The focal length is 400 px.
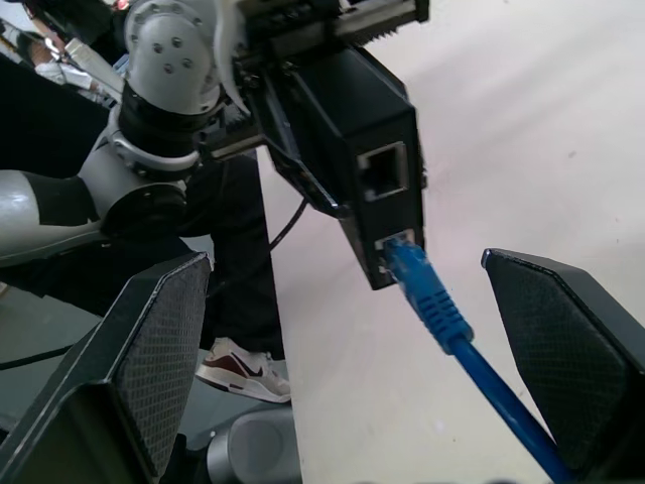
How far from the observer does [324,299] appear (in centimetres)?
30.2

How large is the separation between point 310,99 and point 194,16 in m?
0.125

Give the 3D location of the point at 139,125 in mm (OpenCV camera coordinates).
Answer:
(-109, -71, 243)

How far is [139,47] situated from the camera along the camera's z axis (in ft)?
0.666

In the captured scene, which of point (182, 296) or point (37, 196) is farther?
point (37, 196)

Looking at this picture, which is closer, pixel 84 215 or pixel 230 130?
pixel 230 130

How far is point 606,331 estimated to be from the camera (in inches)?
2.41

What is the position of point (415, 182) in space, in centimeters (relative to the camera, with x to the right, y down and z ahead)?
(2.6, -1.6, 10.6)

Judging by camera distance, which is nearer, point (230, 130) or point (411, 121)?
point (411, 121)

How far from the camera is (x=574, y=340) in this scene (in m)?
0.068

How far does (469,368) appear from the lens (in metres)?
0.090

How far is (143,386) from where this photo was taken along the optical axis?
0.064 metres

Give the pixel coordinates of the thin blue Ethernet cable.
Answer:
[443,322]

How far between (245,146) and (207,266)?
78 millimetres

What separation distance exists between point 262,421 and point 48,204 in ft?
1.099

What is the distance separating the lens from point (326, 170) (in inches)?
4.51

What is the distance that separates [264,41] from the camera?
0.127m

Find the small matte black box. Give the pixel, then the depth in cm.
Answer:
[357,151], 9.8 cm

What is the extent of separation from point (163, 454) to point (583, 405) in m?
0.073
